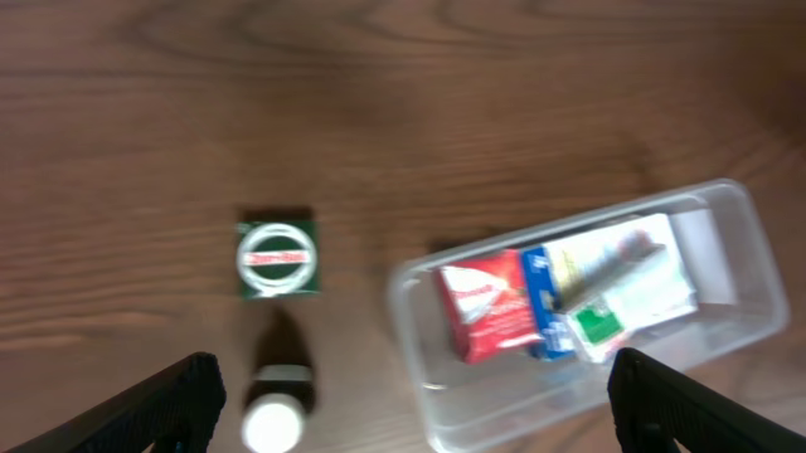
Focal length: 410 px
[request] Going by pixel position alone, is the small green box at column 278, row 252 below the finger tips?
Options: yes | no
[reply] no
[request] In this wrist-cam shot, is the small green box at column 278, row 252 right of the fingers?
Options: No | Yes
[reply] No
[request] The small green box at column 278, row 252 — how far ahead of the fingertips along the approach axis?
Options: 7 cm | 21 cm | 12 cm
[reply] 21 cm
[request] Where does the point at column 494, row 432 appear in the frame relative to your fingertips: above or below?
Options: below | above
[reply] below
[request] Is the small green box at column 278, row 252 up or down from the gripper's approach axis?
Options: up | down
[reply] down
